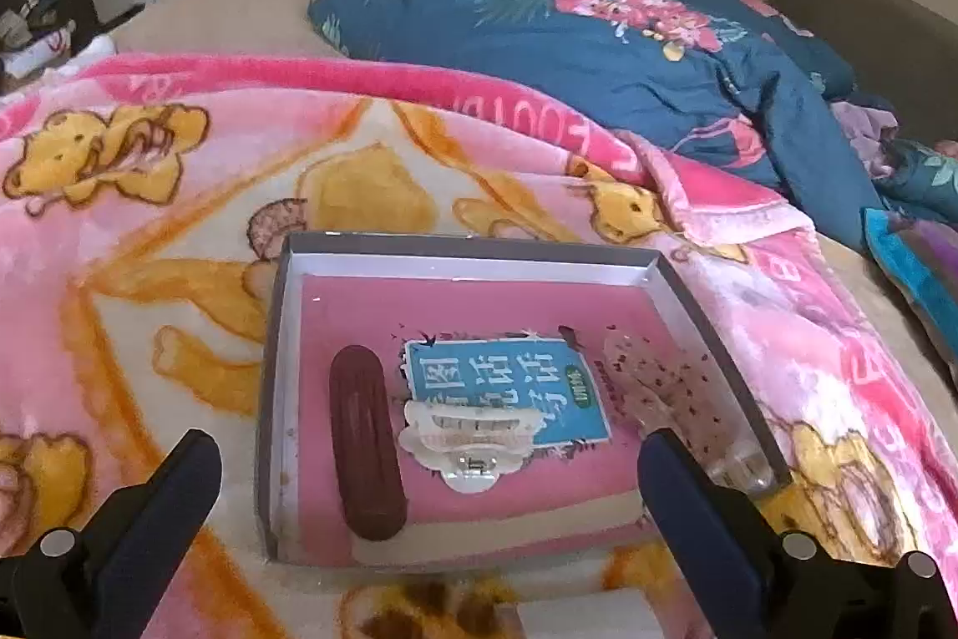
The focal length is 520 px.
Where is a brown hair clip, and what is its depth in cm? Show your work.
Location: (365, 441)
Edges: (332, 449), (394, 437)
Size in the image = √((394 - 332)² + (449 - 437)²) = 63 px
Real size ≈ 3.4 cm
Distance from the camera = focal length × real size / size in the image = 520 × 3.4 / 63 = 28.1 cm
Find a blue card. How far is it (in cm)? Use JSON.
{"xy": [501, 391], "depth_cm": 31.3}
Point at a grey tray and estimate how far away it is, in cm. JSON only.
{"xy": [276, 349], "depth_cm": 28.6}
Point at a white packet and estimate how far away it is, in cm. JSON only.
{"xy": [585, 625], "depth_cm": 19.6}
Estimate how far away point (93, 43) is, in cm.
70.4
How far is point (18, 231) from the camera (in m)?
0.327
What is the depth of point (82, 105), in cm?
45.5
